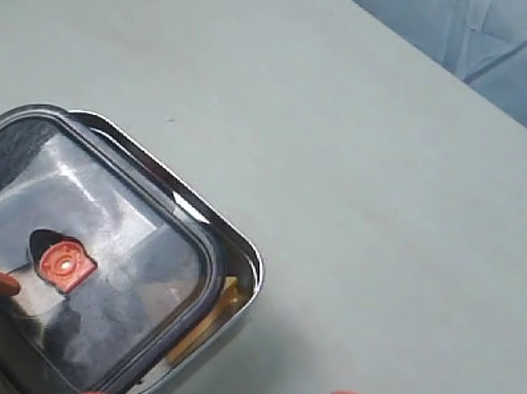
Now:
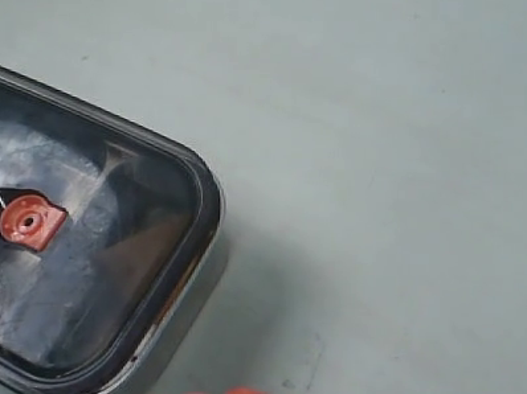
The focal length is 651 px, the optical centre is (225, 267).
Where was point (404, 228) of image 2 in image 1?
[395, 336]
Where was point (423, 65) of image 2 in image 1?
[436, 213]
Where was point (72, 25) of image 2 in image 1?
[155, 93]
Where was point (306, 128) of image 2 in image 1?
[333, 235]
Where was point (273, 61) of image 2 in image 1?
[317, 173]
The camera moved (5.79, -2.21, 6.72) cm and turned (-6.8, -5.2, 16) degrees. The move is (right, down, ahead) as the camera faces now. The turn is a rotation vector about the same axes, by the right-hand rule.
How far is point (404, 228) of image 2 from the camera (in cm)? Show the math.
Same point in image 1: (395, 336)
Lens distortion: small
Without the rotation = (395, 336) rotated by (6.8, 5.2, -16) degrees = (461, 201)
Disparity in x = 461 - 404 = 57 px
Pixels from centre = 461 - 225 = 236 px
Depth = (focal length · move right - pixels from centre · move ahead) / disparity = (651 · 5.79 - 236 · 6.72) / 57 = (3769.29 - 1585.92) / 57 = 2183.37 / 57 = 38.3 cm
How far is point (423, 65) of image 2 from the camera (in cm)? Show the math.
Same point in image 1: (436, 213)
Lens distortion: small
Without the rotation = (436, 213) rotated by (6.8, 5.2, -16) degrees = (473, 64)
Disparity in x = 473 - 423 = 50 px
Pixels from centre = 473 - 225 = 248 px
Depth = (focal length · move right - pixels from centre · move ahead) / disparity = (651 · 5.79 - 248 · 6.72) / 50 = (3769.29 - 1666.56) / 50 = 2102.73 / 50 = 42.1 cm
